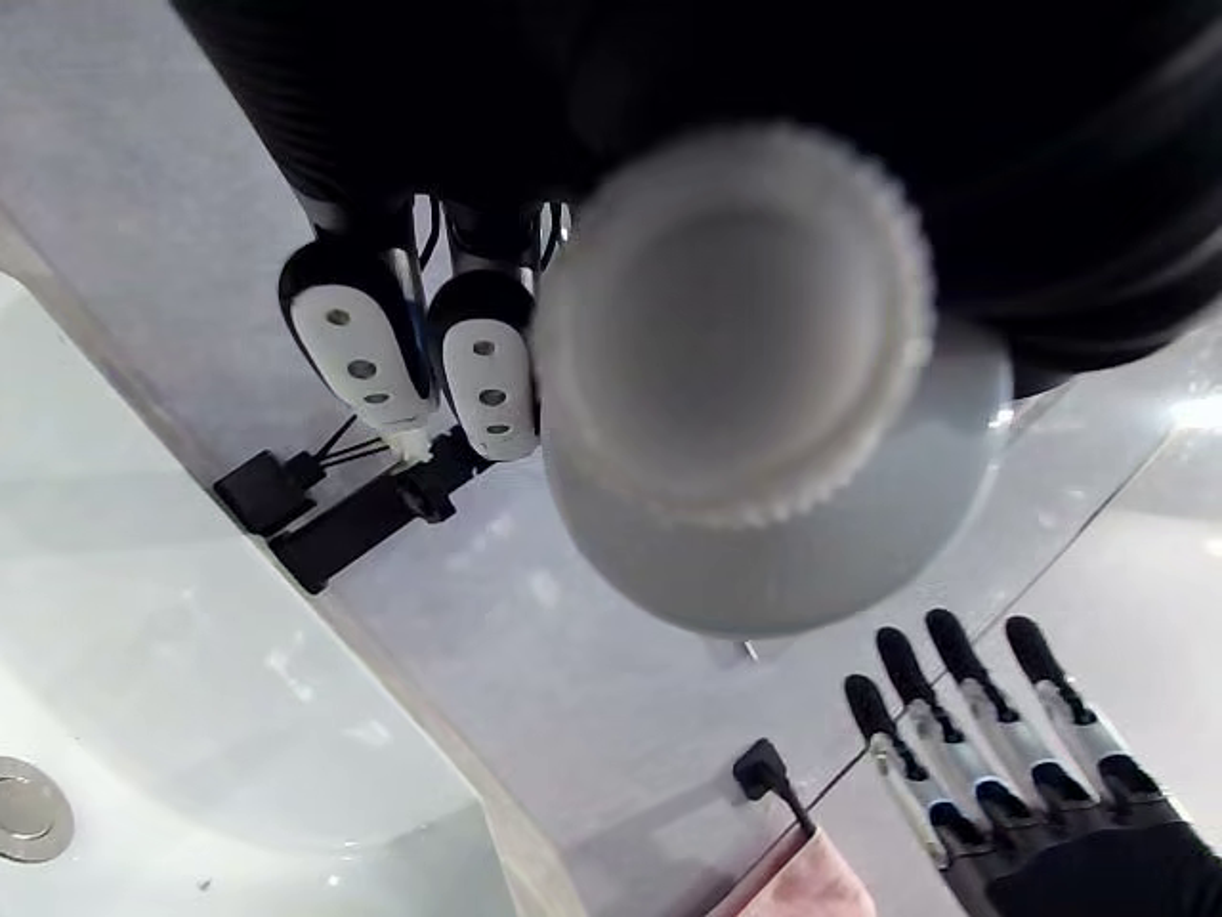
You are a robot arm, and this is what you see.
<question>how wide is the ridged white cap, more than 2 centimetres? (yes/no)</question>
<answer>yes</answer>
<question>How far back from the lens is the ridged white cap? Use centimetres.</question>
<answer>It's about 5.3 centimetres away.</answer>
